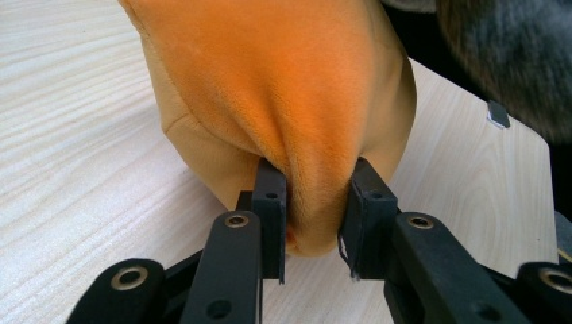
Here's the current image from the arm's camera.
Which has more distance from the camera: the surface at x=248, y=138 or the surface at x=35, y=114? -> The surface at x=35, y=114.
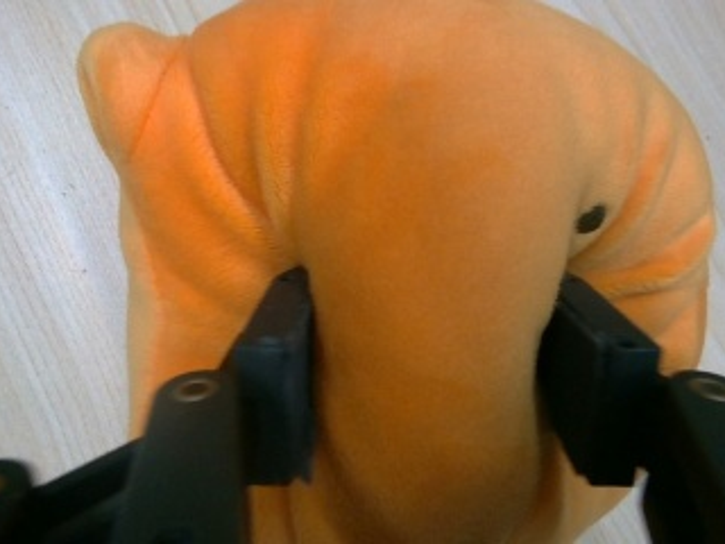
Which has more distance from the camera: the surface at x=701, y=230 or the surface at x=458, y=205? -> The surface at x=701, y=230.
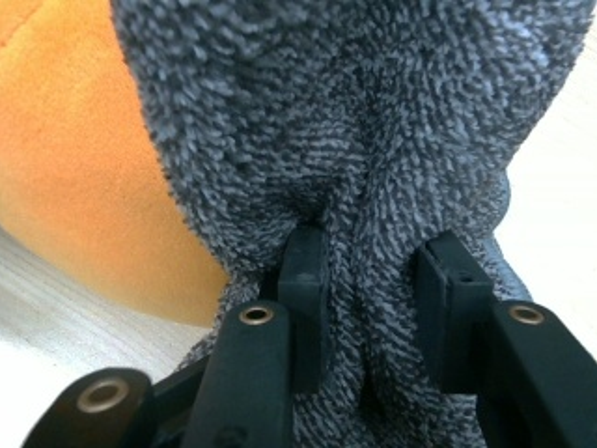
Which has more distance from the camera: the surface at x=390, y=251 or the surface at x=536, y=247? -> The surface at x=536, y=247.
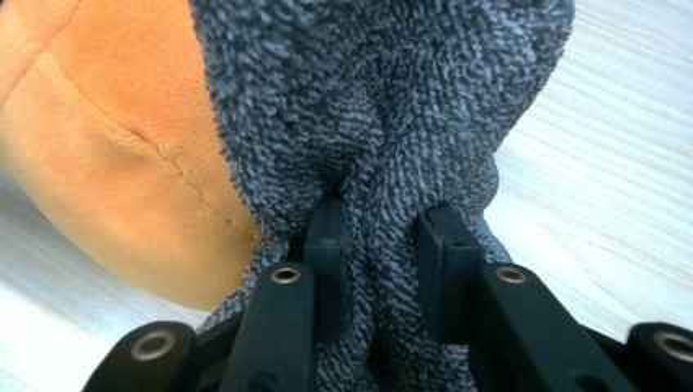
Which has more distance from the camera: the surface at x=644, y=44 or the surface at x=326, y=133? -> The surface at x=644, y=44.
